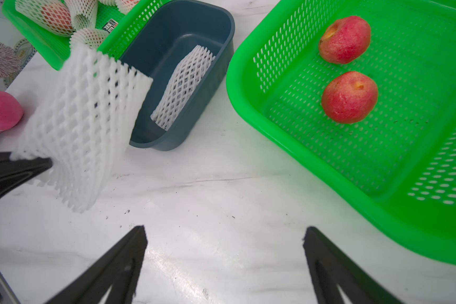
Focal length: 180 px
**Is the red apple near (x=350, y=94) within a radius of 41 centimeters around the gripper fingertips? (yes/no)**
yes

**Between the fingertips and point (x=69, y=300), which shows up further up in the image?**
the fingertips

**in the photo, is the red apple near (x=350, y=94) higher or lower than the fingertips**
higher

